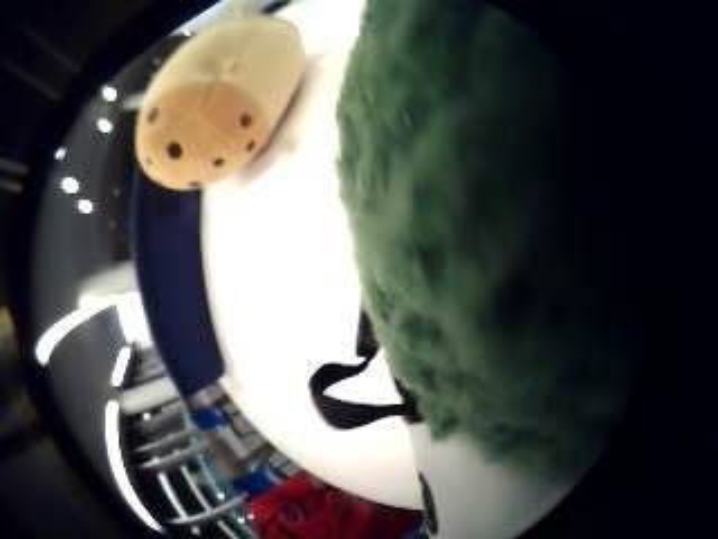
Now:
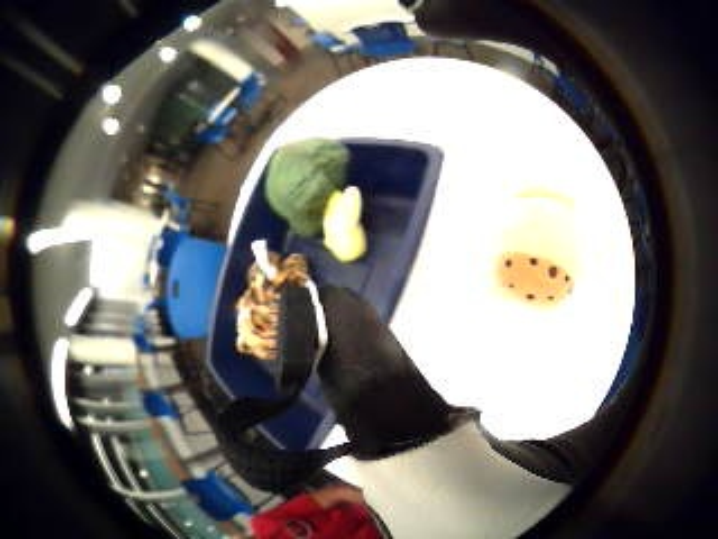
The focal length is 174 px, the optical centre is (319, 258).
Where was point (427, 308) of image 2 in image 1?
[220, 248]
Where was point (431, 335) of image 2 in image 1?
[230, 277]
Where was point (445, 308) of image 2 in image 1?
[228, 241]
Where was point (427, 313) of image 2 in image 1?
[221, 253]
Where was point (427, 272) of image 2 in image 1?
[213, 211]
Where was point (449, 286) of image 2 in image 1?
[225, 213]
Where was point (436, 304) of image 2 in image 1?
[222, 239]
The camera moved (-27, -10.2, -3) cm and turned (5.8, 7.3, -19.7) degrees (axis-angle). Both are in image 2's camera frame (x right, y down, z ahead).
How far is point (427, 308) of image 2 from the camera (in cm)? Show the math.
In image 1: (220, 248)
Lens distortion: too large to triangulate
Depth by eye ≈ 20.0 cm
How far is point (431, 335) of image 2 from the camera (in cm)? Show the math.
In image 1: (230, 277)
Lens distortion: too large to triangulate
Depth by eye ≈ 19.1 cm
